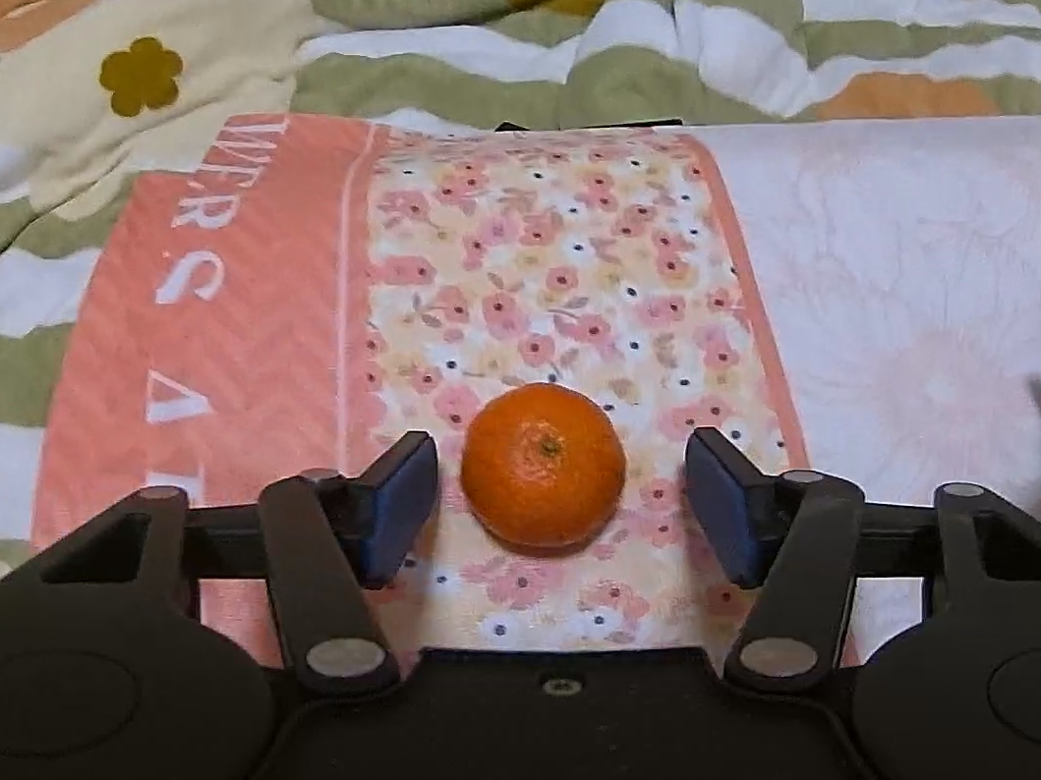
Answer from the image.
Input: What's the camera's distance to the mandarin near (543, 467) (mm)? Just the number.
Output: 145
Input: What's the camera's distance to the patterned cloth near (909, 265) (mm)? Just the number.
Output: 215
Input: Confirm or deny: the mandarin near (543, 467) is wider than 60 millimeters. Return a boolean.
Output: False
